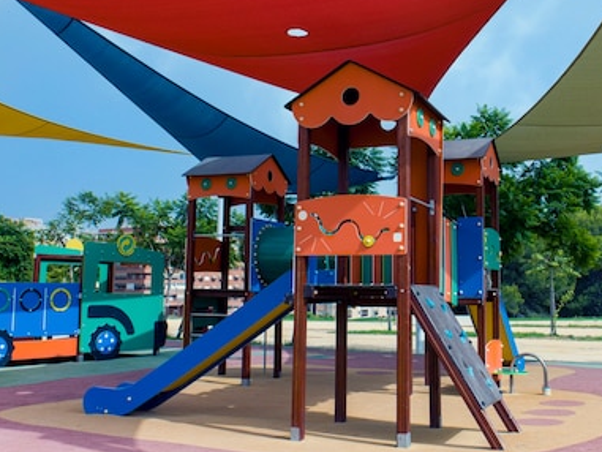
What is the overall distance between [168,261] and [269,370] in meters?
19.6

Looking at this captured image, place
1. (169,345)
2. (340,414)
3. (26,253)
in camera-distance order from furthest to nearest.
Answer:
(26,253) > (169,345) > (340,414)

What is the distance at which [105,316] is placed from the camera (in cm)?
1397

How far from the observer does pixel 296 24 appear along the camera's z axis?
26.6 ft

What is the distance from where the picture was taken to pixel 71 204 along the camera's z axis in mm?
45618

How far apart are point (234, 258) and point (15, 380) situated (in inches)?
644

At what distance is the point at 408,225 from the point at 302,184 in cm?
110

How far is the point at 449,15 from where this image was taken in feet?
26.4

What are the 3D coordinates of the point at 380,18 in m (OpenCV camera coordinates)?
(0.89, -2.35, 7.92)

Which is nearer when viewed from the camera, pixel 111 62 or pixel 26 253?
pixel 111 62

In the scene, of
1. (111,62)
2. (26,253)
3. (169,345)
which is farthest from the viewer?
(26,253)

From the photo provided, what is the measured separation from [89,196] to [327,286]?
40064mm

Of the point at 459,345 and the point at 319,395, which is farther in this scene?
the point at 319,395

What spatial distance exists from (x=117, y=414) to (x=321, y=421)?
6.78 feet

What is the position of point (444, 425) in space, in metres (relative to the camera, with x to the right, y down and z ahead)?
(1.40, 1.94, 6.91)

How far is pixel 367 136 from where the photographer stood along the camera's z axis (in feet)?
26.5

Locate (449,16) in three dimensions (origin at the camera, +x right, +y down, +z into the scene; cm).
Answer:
(174, -245, 812)

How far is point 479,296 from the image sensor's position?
8.16m

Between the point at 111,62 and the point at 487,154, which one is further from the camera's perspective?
the point at 111,62

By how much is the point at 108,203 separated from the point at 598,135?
2951 cm

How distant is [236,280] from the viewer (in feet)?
160

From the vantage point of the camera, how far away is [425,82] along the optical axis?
10990mm

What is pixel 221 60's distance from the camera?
9980 mm
